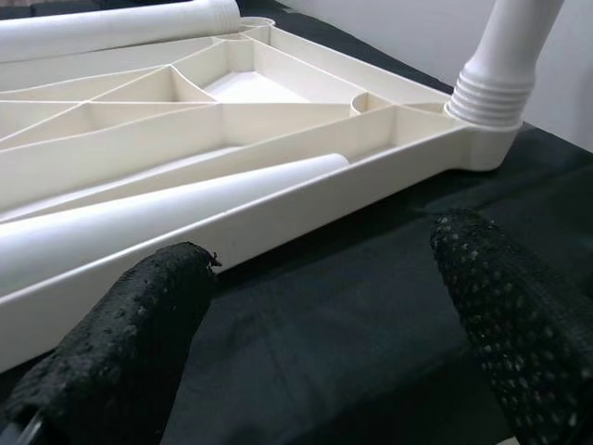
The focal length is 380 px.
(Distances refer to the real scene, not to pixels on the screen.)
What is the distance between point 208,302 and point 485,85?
8.97 inches

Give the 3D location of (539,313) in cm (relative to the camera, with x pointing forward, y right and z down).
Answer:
(6.2, 3.9, 1.5)

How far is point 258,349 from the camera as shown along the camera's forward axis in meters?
0.156

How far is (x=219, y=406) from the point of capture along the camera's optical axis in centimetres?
13.9

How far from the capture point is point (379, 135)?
281mm

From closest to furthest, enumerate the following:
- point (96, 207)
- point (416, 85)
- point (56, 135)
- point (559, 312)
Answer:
point (559, 312) → point (96, 207) → point (56, 135) → point (416, 85)

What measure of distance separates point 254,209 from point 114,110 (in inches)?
5.83

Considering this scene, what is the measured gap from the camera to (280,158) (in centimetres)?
23.7

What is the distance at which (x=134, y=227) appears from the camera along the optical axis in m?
0.164

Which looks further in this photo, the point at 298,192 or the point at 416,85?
the point at 416,85

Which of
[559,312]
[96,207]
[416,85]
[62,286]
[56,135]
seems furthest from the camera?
[416,85]

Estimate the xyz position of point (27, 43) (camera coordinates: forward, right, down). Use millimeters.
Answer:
(300, -221, -144)

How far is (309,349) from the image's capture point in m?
0.158

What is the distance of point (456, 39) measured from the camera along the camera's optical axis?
443 millimetres

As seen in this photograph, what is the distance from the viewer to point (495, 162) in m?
0.272

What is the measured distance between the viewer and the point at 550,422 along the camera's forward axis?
2.42 inches

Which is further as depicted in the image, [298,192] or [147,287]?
[298,192]

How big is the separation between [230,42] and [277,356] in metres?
0.322

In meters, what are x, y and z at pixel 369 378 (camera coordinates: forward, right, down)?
(0.150, 0.026, 0.062)

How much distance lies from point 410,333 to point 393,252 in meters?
0.050

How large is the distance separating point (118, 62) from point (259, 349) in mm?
300

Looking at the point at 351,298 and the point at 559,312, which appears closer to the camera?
the point at 559,312

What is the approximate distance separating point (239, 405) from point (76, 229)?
0.096m
